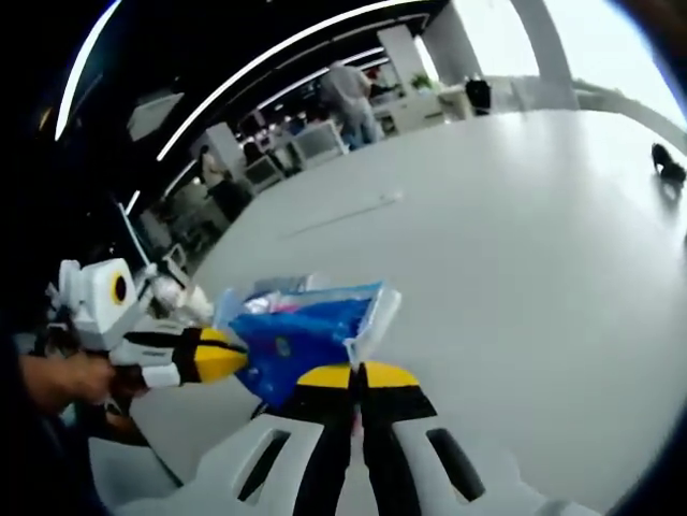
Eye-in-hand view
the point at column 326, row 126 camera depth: 74.3 inches
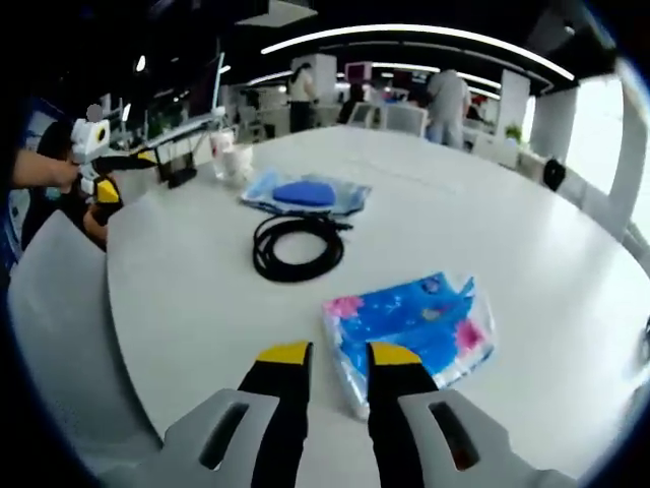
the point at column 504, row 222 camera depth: 12.7 inches
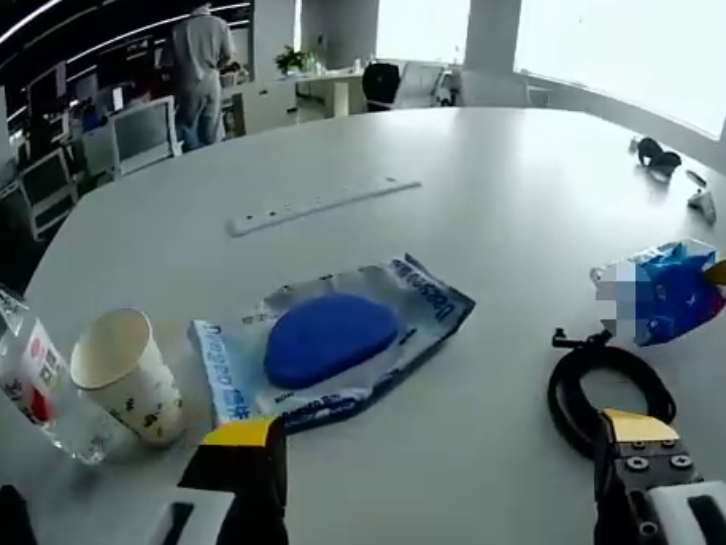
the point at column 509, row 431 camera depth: 7.5 inches
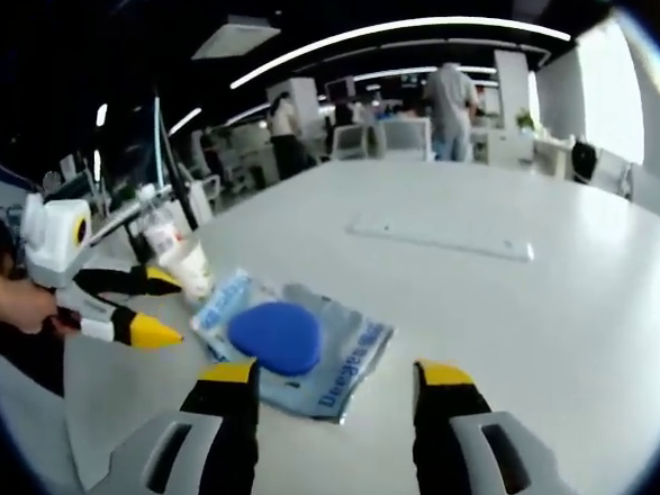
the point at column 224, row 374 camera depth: 3.2 inches
